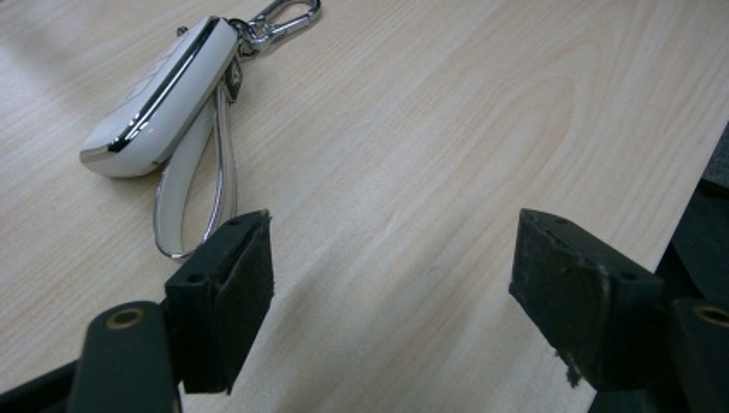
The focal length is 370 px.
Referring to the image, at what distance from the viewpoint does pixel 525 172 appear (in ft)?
0.464

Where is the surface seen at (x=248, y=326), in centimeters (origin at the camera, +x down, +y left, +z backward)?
(2.5, 2.5, -8.0)

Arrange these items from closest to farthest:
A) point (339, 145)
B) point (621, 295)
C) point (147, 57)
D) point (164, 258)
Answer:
point (621, 295), point (164, 258), point (339, 145), point (147, 57)

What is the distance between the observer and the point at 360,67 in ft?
0.540

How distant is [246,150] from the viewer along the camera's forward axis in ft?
0.475

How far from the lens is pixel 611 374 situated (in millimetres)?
66

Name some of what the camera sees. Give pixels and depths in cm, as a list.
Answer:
- glossy white key fob (160, 98): 12.1 cm

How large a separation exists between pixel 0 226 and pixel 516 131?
0.193 meters

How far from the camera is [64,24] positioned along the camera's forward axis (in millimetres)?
176

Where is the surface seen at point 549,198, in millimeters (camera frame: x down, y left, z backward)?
(-3, -68, -137)

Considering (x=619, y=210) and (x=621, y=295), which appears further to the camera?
(x=619, y=210)

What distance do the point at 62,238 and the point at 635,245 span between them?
19.9 cm

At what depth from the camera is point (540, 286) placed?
0.084 m

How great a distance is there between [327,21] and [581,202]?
0.137m

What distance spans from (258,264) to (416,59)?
123 mm

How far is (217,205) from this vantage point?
11.7 centimetres

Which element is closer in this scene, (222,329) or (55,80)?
(222,329)

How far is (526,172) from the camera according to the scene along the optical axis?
5.56 inches
